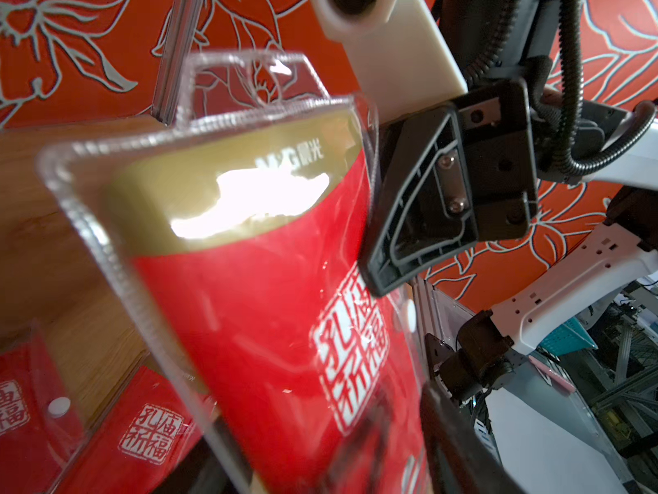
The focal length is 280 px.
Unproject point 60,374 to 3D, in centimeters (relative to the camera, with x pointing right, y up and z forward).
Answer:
(-22.6, -10.1, 24.6)

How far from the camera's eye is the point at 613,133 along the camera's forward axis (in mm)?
199

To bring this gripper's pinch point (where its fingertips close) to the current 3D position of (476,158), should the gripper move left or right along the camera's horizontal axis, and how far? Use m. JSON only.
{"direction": "right", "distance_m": 0.070}

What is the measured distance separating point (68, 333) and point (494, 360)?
1.739 ft

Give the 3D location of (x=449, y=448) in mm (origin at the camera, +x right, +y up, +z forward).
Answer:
(32, -49, 72)

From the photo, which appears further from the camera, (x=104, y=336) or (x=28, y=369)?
(x=104, y=336)

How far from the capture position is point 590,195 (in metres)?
0.59

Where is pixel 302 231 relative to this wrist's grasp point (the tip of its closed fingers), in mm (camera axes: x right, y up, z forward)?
(-10, 51, -28)

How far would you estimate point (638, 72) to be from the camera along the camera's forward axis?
46.0cm

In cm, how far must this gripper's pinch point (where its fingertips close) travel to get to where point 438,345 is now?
53.1

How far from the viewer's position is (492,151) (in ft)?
0.43

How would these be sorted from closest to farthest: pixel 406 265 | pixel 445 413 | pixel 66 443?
pixel 445 413 < pixel 406 265 < pixel 66 443

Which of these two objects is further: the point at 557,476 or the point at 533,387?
the point at 533,387

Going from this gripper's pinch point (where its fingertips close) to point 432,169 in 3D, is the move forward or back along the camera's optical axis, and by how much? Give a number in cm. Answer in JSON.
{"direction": "forward", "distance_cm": 3.0}

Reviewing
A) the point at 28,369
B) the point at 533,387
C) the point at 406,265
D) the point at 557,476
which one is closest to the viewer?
the point at 406,265

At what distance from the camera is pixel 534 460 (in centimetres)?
47.2

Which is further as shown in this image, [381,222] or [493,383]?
[493,383]

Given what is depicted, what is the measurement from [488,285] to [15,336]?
33.52 inches

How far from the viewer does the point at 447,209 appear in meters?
0.14

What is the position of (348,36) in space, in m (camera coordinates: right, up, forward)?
(0.009, 0.090, 0.123)

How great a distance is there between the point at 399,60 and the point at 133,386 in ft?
1.03

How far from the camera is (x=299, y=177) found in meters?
0.07

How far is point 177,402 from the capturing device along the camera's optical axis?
26.4 cm

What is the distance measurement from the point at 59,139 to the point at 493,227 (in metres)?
0.59

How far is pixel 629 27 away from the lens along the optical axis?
436 mm

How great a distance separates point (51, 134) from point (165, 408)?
1.430 ft

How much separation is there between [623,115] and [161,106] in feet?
2.61
